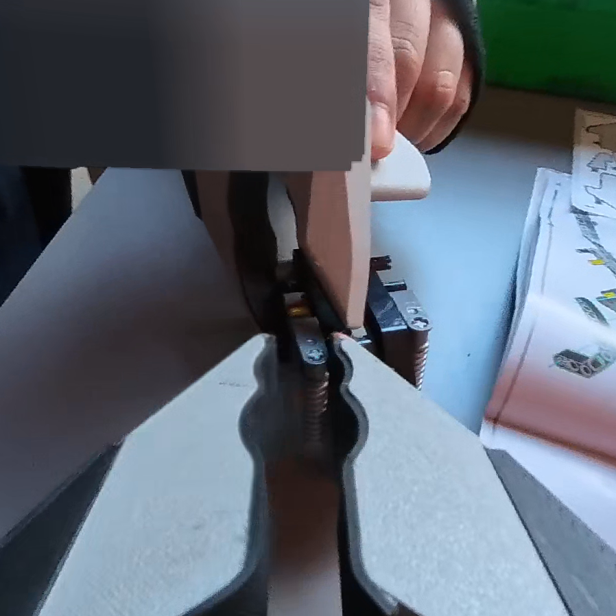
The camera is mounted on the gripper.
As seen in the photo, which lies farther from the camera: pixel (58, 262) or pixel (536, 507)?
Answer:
pixel (58, 262)
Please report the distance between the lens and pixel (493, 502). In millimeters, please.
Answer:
81 millimeters
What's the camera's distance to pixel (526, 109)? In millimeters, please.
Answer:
387 millimeters
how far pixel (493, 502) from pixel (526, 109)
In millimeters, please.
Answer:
362 millimeters
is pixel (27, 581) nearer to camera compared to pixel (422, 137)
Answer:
yes
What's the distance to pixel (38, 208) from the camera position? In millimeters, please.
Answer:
352 millimeters
